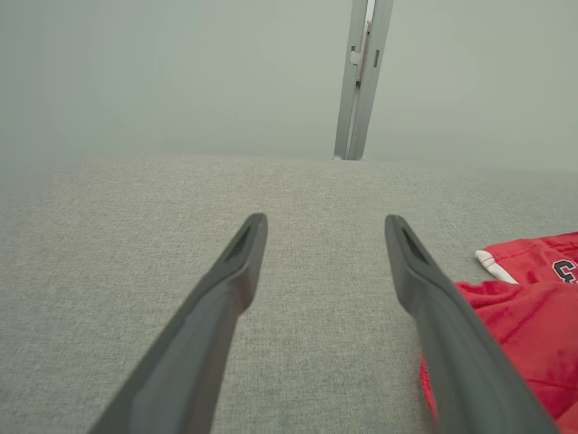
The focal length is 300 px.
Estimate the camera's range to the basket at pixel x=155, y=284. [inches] basket not visible
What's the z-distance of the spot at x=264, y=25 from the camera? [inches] 23.5 inches
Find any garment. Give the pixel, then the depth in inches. x=557, y=337, 7.0 inches
